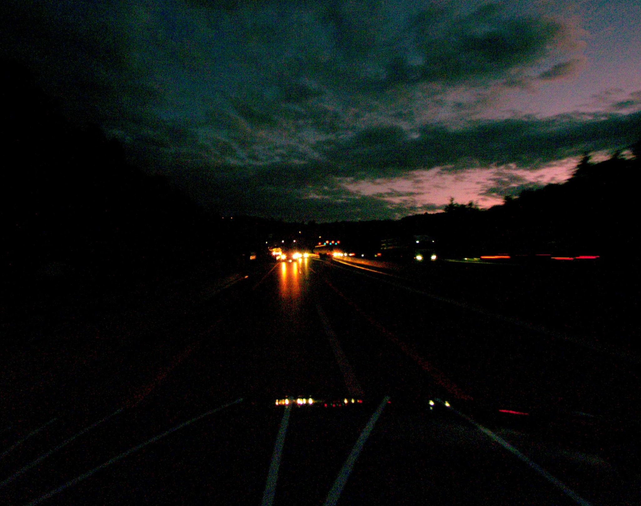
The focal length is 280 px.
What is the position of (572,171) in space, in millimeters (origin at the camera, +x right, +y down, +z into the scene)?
(33675, -10987, 42062)

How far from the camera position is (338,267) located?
26698mm

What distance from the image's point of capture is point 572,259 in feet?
95.1

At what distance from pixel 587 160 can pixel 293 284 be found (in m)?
47.3

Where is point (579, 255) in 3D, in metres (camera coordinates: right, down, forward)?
(23.19, 0.27, 28.24)

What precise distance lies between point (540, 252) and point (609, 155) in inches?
847

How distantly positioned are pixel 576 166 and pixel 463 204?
4127 centimetres

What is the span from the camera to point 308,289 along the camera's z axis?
12304 mm

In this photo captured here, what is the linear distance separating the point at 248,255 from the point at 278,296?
174 ft

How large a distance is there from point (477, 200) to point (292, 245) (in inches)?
2034

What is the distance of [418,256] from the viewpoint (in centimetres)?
4109

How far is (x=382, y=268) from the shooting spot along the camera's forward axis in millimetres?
18649

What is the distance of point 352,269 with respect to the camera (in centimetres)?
2433

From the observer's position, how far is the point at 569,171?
42601 mm

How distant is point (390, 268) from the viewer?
55.9 ft

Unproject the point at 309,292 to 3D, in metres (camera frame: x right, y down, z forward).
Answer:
(-0.49, 1.61, 11.49)

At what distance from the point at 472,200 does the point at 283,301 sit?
265 ft

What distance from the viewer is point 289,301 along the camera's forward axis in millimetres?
9356
